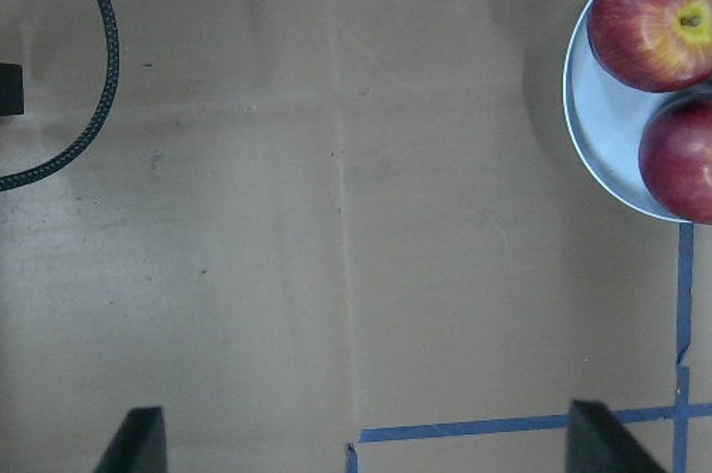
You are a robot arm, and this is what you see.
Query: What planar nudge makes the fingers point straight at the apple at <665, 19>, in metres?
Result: 0.178 m right, then 0.124 m up.
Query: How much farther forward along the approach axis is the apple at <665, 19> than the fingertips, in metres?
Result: 0.211 m.
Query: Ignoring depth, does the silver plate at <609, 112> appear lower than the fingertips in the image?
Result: No.
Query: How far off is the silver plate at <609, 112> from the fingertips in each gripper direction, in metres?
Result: 0.179 m right, then 0.073 m up, then 0.279 m forward.
